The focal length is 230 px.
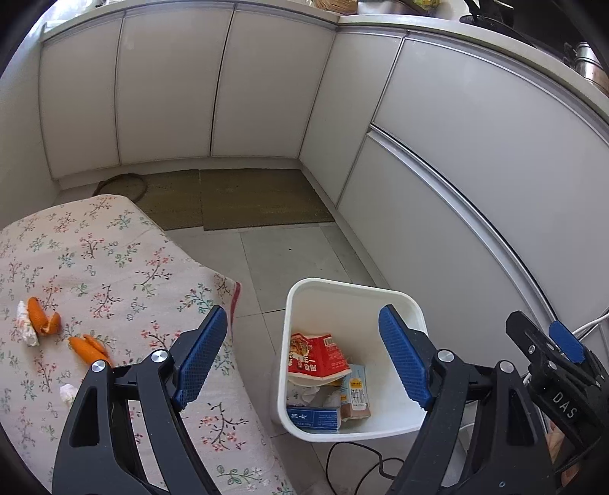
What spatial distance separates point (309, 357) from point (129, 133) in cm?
94.7

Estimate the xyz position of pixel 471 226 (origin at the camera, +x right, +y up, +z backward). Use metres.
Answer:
(0.320, 0.043, -0.366)

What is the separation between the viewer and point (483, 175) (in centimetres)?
32.7

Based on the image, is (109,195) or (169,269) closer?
(169,269)

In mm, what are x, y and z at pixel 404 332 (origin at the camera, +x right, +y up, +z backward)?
(41, -35, -87)

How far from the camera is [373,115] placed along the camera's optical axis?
565mm

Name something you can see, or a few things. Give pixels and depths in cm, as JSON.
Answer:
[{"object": "red cup", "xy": [318, 354], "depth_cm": 40.9}, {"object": "table", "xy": [125, 258], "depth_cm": 27.2}, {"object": "bin", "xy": [353, 288], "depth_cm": 34.1}]

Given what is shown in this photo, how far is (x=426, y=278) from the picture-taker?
0.485 metres

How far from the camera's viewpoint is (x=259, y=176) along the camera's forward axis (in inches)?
38.38

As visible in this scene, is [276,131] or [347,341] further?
[276,131]

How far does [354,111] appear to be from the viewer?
2.079 feet

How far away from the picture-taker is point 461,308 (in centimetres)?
39.7

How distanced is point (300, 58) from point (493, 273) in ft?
2.974

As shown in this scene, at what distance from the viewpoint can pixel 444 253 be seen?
43.5 centimetres

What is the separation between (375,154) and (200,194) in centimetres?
62.8

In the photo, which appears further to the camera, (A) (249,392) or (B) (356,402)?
(A) (249,392)

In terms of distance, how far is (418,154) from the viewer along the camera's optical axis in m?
0.458

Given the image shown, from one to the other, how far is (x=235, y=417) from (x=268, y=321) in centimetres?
36.3
